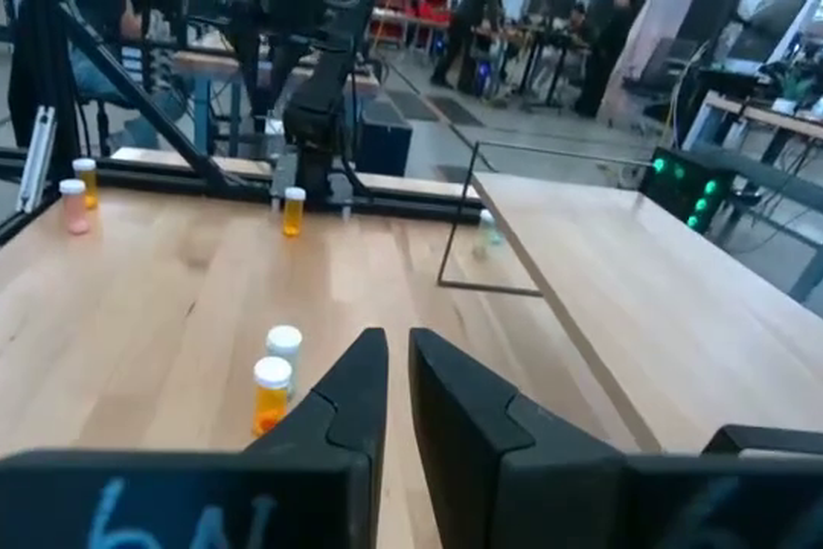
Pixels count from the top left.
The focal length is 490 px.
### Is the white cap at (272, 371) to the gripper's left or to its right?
left

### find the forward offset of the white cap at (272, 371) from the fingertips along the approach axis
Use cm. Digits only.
20.5

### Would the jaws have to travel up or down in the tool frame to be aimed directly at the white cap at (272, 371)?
down

